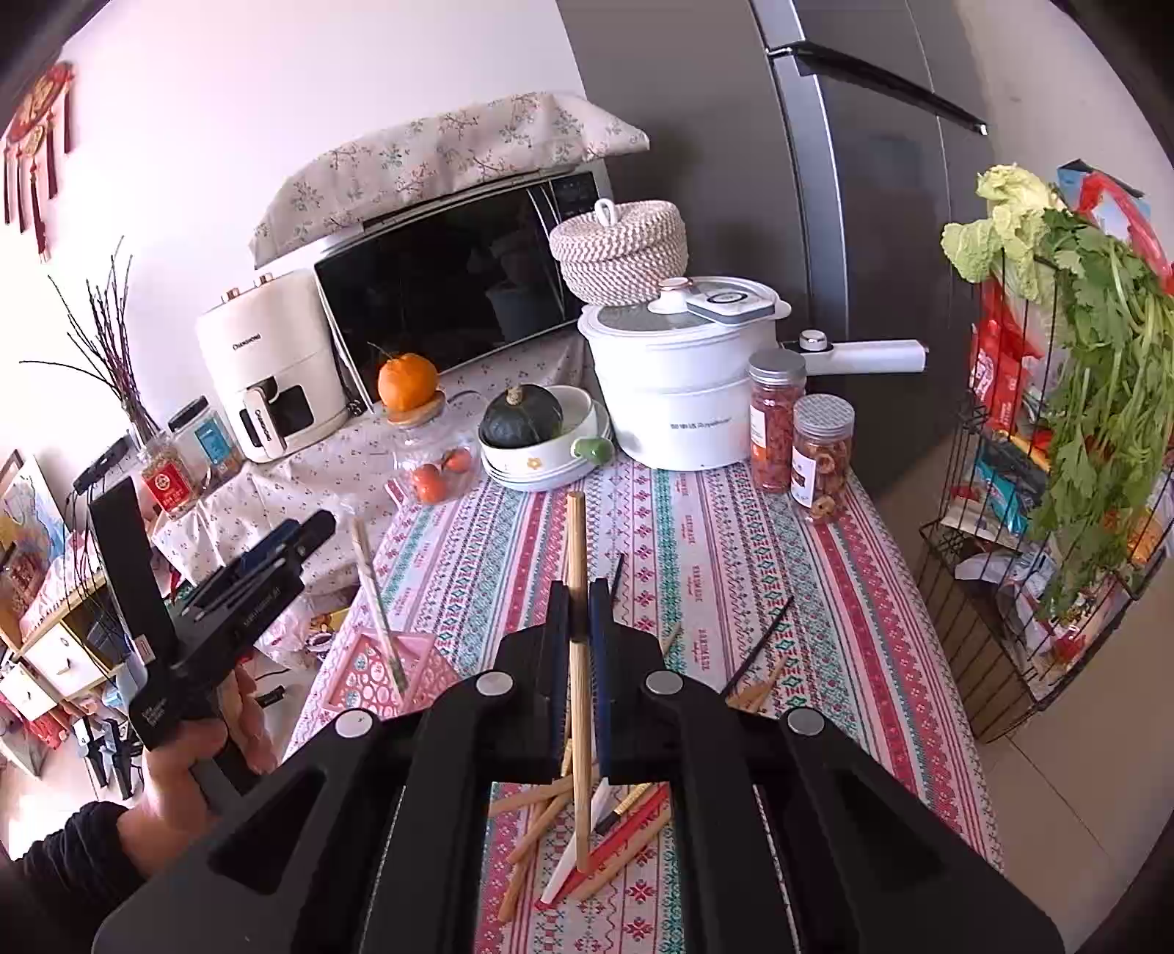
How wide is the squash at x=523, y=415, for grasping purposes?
About 101 mm.

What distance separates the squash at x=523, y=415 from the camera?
About 532 mm.

